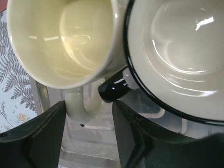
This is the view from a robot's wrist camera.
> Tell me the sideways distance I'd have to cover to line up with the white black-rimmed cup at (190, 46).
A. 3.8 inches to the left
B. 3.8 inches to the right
B
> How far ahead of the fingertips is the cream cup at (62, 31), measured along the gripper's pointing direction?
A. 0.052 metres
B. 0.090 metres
A
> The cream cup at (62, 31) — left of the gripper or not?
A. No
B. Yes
B
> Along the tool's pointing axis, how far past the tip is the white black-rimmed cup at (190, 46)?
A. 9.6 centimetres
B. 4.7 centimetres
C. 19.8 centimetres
B
